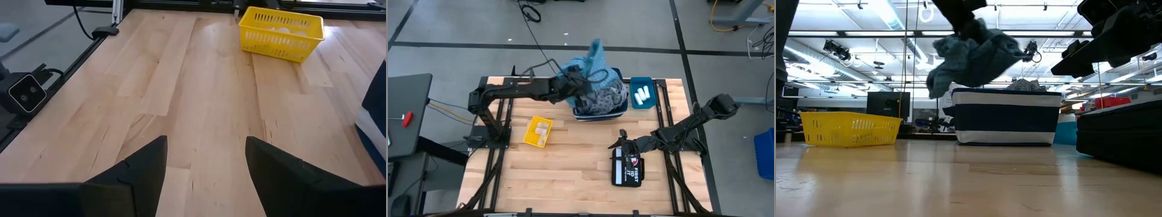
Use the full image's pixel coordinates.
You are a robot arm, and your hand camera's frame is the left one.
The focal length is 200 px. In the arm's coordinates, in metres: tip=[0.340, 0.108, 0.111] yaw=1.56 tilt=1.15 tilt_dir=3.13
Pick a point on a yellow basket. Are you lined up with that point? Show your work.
Yellow basket: at (280, 33)
Going straight down, the gripper lands at: (202, 216)
Error right in the image ≈ 0.152 m
Error up in the image ≈ 0.289 m
Image right, in the arm's axes = (cos(yaw), sin(yaw)) = (cos(1.56), sin(1.56)) = (0.011, 1.000)
Image up, in the arm's axes = (-sin(yaw), cos(yaw)) = (-1.000, 0.011)
Move = error right × image right + error up × image up = 0.152 × (0.011, 1.000) + 0.289 × (-1.000, 0.011) = (-0.287, 0.155) m
New position = tip + move = (0.340, 0.108) + (-0.287, 0.155) = (0.053, 0.263) m
Length of the move = √((-0.287)² + 0.155²) = 0.326 m
Lined up (within 0.02 m)? 0.326 ≥ 0.02, so no
